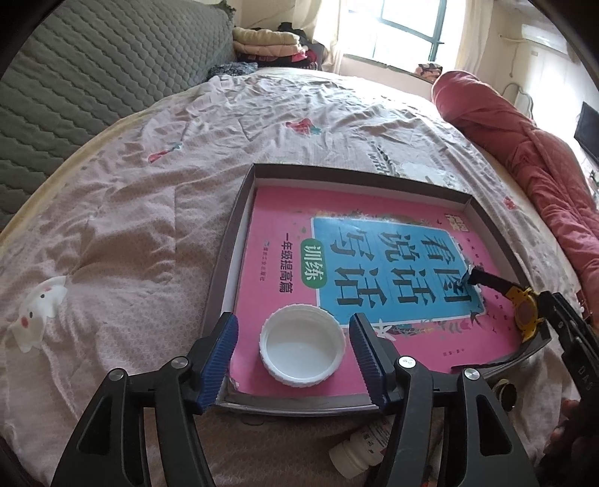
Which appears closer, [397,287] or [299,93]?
[397,287]

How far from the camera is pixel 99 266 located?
0.160 m

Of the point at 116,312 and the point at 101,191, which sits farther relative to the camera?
the point at 101,191

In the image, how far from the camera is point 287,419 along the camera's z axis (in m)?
0.102

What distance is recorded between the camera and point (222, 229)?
200 mm

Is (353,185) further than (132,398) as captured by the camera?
Yes

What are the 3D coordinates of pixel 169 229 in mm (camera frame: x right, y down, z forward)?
(-120, -26, 195)

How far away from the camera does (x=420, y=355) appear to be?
13.9cm

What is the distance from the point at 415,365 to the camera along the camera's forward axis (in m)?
0.070

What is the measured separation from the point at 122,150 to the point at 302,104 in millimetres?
419

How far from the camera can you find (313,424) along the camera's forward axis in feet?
0.337

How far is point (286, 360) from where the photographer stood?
122 mm

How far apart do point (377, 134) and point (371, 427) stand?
50.5cm

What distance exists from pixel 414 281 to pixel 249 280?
139mm

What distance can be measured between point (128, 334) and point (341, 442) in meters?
0.156

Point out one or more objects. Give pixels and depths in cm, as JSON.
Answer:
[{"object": "shallow grey box", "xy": [239, 221], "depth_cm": 19.0}, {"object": "white lid", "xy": [303, 350], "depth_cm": 12.7}, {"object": "small white bottle", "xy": [359, 451], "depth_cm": 8.9}]

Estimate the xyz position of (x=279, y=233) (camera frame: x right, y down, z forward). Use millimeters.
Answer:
(-15, -21, 207)

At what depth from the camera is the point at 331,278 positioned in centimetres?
18.0
